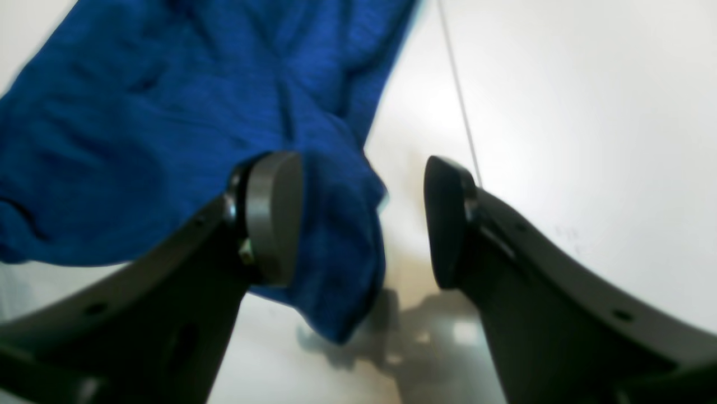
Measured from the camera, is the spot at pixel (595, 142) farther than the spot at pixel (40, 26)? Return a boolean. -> false
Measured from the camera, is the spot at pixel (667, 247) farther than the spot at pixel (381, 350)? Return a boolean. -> false
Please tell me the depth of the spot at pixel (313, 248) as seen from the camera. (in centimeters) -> 17.4 centimetres
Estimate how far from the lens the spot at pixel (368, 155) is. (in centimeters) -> 17.3 centimetres
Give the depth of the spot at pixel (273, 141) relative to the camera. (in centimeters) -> 18.3 centimetres
